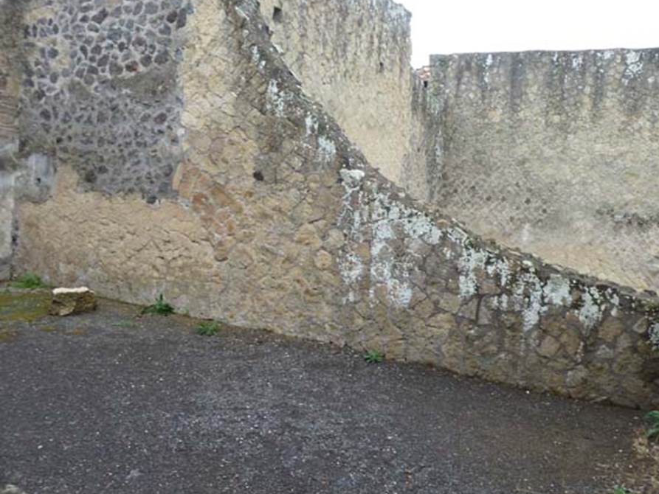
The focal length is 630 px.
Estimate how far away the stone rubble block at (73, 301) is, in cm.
506.6
